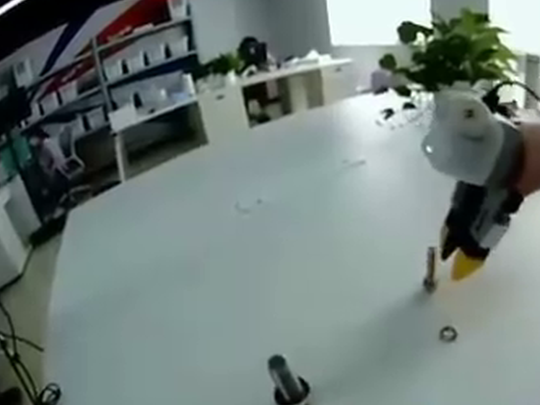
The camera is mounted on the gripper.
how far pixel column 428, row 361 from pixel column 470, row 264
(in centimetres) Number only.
11.4
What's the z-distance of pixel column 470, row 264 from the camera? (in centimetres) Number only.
31.2
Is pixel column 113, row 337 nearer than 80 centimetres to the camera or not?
yes
